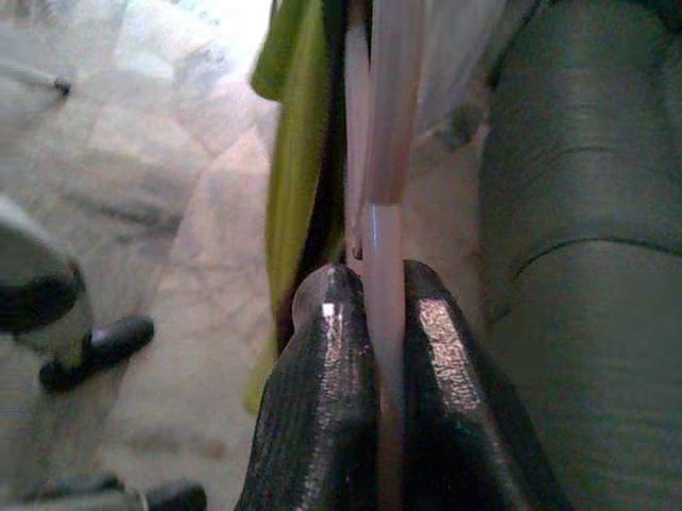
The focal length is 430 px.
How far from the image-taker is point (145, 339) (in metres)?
0.753

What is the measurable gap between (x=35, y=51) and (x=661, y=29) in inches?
55.14

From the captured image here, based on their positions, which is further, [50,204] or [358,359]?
[50,204]

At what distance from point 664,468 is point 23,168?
1.147 metres

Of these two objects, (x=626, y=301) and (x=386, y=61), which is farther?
(x=626, y=301)

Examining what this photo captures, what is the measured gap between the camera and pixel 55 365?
670 mm

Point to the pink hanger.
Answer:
(385, 128)

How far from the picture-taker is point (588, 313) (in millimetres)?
481

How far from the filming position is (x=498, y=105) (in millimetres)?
885

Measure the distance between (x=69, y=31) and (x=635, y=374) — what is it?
1.416m

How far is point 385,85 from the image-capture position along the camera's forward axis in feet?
0.208

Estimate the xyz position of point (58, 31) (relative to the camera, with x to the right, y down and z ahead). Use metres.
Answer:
(-0.738, -0.581, 1.119)

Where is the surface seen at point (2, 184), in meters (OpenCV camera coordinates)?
(-0.690, -0.140, 0.875)

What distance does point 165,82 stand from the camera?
108.4cm

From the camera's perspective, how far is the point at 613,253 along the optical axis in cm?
50.6

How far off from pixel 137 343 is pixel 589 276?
27.54 inches

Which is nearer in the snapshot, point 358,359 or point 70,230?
point 358,359

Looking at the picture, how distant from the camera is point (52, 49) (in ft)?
3.555
